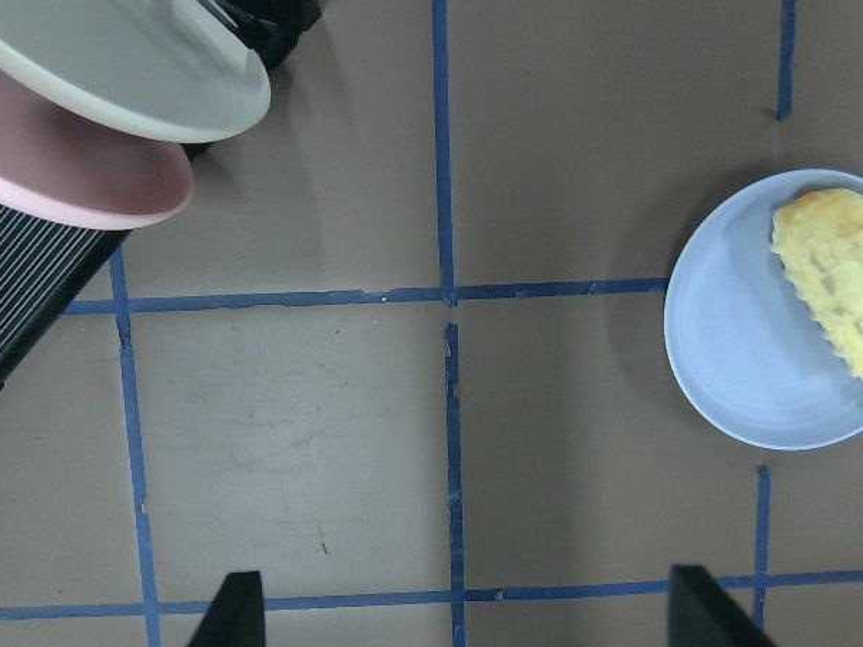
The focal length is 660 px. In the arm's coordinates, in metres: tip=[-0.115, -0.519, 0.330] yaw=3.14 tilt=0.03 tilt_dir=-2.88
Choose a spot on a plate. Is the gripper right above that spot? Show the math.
Plate: at (756, 365)
Where the gripper would land: (417, 374)
Offset right in the image ≈ 0.253 m
Offset up in the image ≈ 0.000 m
Image right, in the arm's axes = (cos(yaw), sin(yaw)) = (cos(3.14), sin(3.14)) = (-1.000, 0.002)
Image up, in the arm's axes = (-sin(yaw), cos(yaw)) = (-0.002, -1.000)
Move = offset right × image right + offset up × image up = 0.253 × (-1.000, 0.002) + 0.000 × (-0.002, -1.000) = (-0.253, 0.001) m
New position = tip + move = (-0.115, -0.519) + (-0.253, 0.001) = (-0.368, -0.518) m
Distance to move = √((-0.253)² + 0.001²) = 0.253 m
Lined up (within 0.02 m)? 0.253 ≥ 0.02, so no
